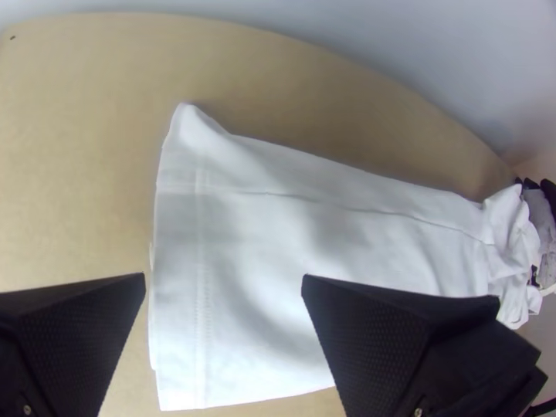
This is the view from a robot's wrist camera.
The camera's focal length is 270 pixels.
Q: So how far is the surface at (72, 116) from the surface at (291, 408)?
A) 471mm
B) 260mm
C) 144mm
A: B
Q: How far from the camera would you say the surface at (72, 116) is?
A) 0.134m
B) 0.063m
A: A
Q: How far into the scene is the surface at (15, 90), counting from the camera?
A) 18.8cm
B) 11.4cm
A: B
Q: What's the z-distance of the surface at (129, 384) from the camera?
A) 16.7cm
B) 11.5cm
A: B
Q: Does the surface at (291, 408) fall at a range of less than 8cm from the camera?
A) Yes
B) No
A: B
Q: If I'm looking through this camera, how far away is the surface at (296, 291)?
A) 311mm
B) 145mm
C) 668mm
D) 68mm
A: B
